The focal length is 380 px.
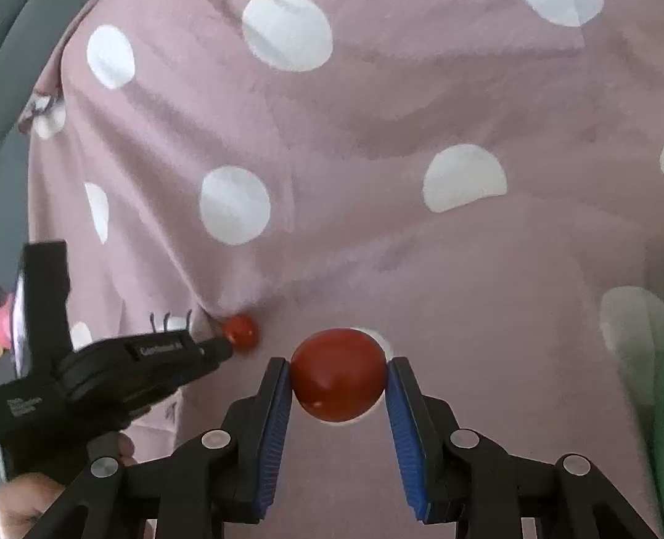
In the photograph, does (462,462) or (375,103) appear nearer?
(462,462)

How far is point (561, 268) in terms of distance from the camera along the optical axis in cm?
18.3

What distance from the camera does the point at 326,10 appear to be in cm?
22.0

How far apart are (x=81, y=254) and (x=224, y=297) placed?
0.24 metres

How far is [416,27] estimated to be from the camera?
0.22 m

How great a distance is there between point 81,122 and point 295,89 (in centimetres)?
25.2

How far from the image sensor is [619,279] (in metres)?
0.17

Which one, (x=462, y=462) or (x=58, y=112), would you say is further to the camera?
(x=58, y=112)

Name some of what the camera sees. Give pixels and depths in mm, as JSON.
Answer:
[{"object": "pink cloth", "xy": [402, 107], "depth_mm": 263}, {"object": "larger red tomato", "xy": [339, 373], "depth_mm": 114}]

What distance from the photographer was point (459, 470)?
71 mm

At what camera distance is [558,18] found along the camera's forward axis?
18.6 centimetres

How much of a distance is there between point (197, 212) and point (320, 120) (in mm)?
140

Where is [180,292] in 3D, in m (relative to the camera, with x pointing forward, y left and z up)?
(0.335, 0.141, -0.021)

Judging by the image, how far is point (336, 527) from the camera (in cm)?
18.6

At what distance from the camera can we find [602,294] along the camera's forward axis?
0.546 ft

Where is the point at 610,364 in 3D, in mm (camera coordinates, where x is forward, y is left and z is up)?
(139, -130, -45)

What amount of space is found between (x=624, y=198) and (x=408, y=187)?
0.576 ft

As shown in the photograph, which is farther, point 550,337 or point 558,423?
point 550,337
